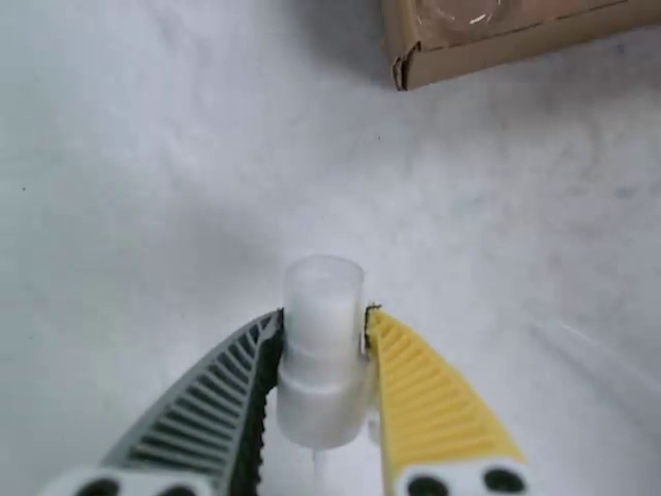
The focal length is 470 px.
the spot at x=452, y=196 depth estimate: 200 mm
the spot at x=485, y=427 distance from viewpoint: 89 mm
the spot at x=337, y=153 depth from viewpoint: 203 mm
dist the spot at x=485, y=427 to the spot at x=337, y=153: 140 mm
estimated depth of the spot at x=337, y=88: 200 mm
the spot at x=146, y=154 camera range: 210 mm
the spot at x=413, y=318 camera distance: 208 mm
